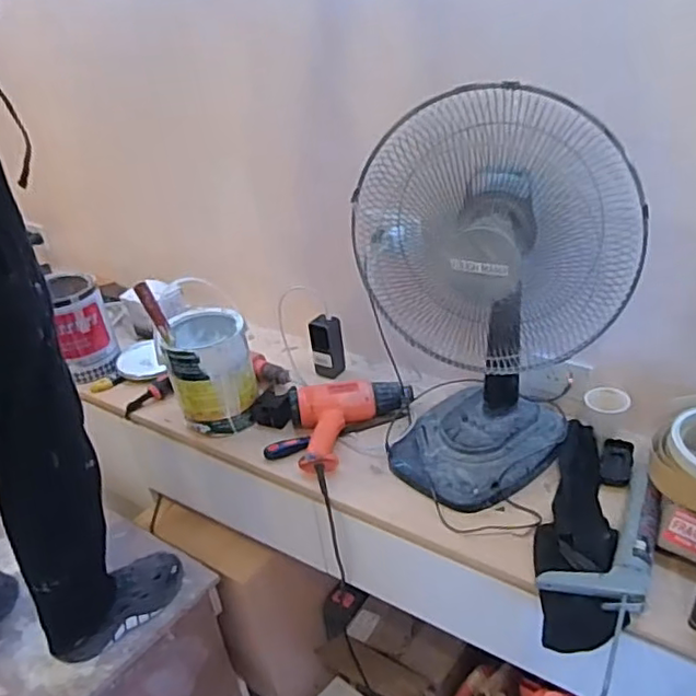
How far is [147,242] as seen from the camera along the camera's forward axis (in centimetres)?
184.5

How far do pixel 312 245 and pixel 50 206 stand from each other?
35.30 inches

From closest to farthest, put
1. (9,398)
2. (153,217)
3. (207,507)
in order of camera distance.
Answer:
(9,398) → (207,507) → (153,217)

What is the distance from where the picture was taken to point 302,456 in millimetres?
1182

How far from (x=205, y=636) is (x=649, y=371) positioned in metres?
1.012

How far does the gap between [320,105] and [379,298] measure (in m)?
0.451

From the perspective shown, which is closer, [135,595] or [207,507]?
[135,595]

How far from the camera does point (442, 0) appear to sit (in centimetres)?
112.2

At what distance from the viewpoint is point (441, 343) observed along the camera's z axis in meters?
1.110

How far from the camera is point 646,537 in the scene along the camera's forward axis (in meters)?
0.902

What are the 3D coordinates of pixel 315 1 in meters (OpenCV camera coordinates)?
(-0.050, -0.572, 1.198)

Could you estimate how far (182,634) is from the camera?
124.8 cm

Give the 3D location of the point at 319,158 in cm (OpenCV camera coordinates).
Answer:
(-5.3, -36.4, 136.3)

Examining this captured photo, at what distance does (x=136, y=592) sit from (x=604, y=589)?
0.859m

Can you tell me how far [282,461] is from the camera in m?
1.195

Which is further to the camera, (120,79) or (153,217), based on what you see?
(153,217)

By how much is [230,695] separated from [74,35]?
59.51 inches

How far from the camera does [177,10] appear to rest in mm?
1390

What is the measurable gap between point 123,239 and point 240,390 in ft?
2.666

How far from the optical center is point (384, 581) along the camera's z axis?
1174 millimetres

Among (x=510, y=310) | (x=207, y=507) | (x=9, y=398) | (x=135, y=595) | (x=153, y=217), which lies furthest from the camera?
(x=153, y=217)

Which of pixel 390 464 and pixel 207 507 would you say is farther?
pixel 207 507

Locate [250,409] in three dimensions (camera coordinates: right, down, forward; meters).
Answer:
(-0.192, 0.130, 1.309)
